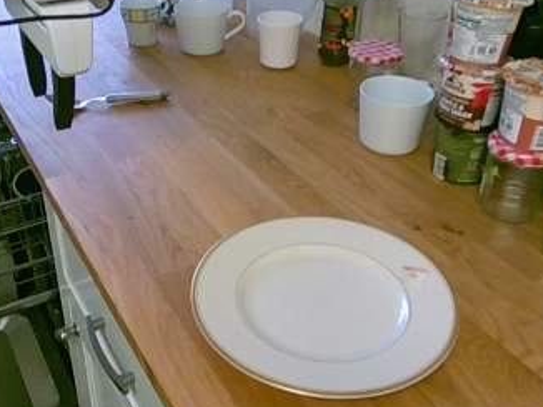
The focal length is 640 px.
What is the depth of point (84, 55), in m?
0.665
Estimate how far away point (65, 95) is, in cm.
73.1
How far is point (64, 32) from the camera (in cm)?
64.2
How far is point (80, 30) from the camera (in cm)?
65.0
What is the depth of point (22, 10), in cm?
72.5
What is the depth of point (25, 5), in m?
0.710
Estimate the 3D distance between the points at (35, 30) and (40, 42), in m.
0.016
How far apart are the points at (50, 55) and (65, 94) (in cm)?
6.3
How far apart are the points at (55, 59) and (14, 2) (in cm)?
14.2
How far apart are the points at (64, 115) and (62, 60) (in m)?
0.108
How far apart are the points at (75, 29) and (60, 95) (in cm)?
10.4
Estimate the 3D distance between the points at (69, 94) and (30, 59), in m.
0.097
